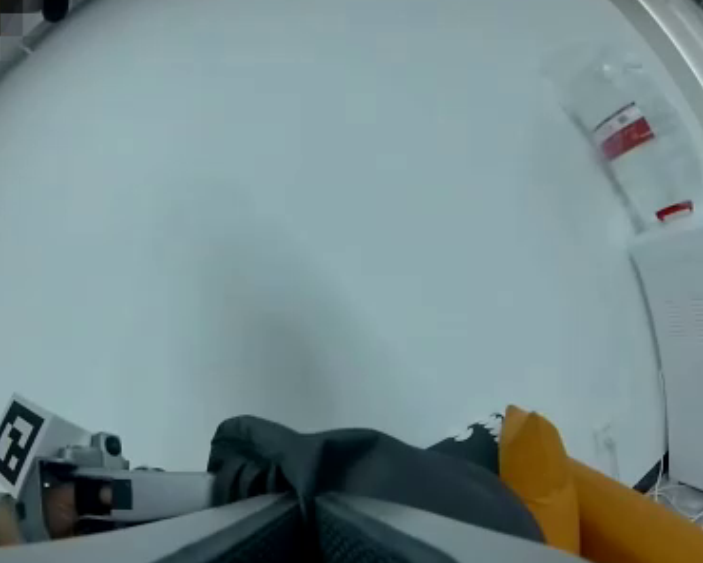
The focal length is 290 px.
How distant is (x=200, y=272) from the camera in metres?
0.592

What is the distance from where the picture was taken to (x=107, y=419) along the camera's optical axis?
0.514m

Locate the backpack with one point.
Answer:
[344,465]

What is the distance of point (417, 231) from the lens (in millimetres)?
642

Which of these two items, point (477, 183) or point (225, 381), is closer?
point (225, 381)

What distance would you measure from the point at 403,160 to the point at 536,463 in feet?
2.136

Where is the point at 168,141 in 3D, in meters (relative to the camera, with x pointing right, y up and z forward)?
(-0.461, 0.387, 0.650)

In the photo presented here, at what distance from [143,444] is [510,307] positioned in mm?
934

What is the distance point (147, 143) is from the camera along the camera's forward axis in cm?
64.8

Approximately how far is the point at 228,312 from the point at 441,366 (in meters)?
0.475

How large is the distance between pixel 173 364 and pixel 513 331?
2.557 ft

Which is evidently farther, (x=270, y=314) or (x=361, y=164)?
(x=361, y=164)

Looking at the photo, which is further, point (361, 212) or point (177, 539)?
point (361, 212)

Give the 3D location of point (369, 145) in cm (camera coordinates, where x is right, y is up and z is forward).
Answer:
(4.6, 32.2, 67.3)

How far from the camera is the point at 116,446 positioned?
17.2 cm

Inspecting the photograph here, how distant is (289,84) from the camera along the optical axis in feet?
2.274

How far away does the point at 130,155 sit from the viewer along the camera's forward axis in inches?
25.21

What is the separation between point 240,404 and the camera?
543 millimetres
